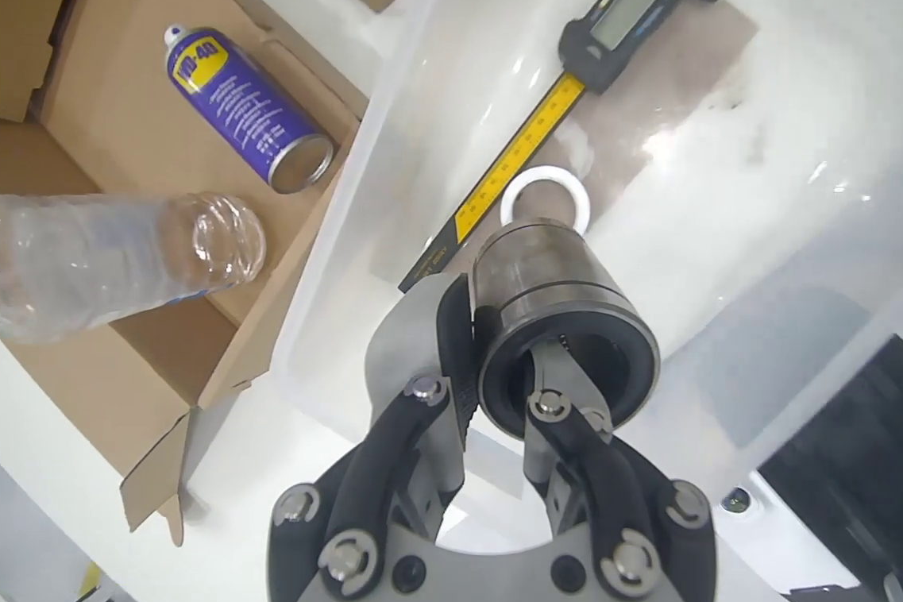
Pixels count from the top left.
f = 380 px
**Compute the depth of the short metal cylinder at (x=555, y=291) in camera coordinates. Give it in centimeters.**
around 11.4 cm

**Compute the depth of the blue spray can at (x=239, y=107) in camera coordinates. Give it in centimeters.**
around 19.9 cm

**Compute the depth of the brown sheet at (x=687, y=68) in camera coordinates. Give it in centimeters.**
around 18.9 cm

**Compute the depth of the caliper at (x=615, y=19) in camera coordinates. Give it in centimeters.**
around 17.5 cm

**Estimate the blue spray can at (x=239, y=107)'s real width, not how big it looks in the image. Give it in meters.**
around 0.043 m

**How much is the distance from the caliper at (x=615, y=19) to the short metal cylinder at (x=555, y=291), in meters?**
around 0.152 m

